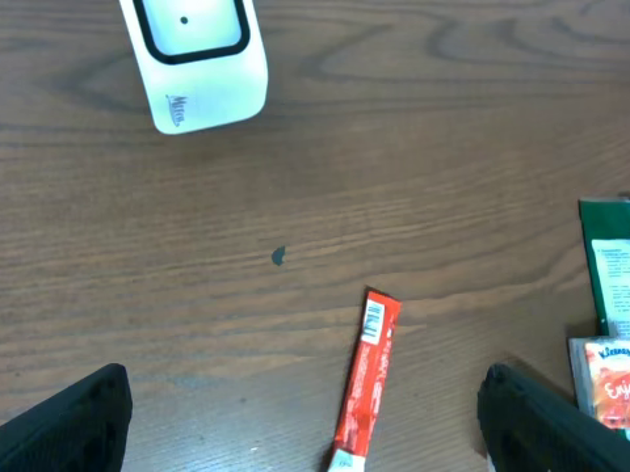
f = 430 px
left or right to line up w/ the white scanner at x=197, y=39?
Should be left.
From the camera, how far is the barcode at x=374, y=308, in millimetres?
I'd estimate 345 millimetres.
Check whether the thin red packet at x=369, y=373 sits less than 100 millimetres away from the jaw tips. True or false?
False.
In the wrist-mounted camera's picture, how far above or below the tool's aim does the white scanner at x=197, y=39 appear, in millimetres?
You need 65 millimetres up.
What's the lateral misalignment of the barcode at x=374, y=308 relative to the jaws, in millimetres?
Looks like 58 millimetres right.
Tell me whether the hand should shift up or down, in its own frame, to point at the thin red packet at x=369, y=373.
Shift down.
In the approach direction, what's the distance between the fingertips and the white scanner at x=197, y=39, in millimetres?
It's 251 millimetres.
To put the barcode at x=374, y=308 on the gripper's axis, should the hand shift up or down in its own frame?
Move down.
